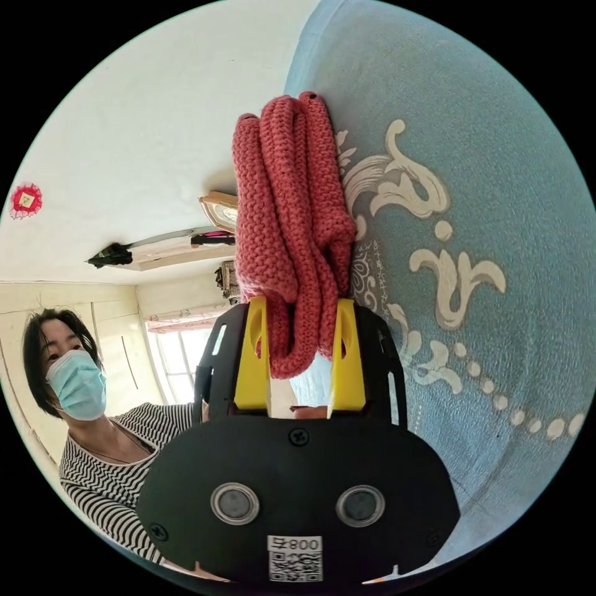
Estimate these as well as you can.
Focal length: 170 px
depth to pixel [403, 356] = 10 cm
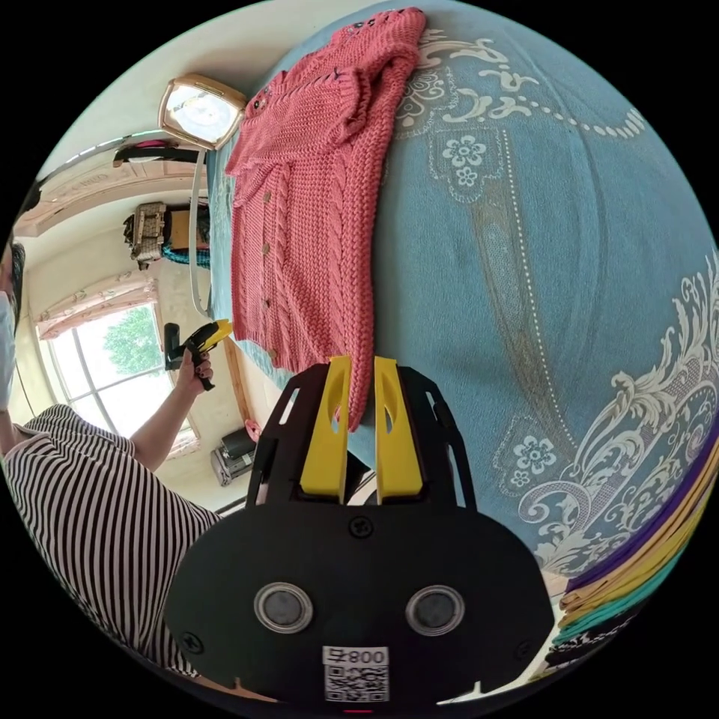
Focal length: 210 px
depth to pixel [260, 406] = 277 cm
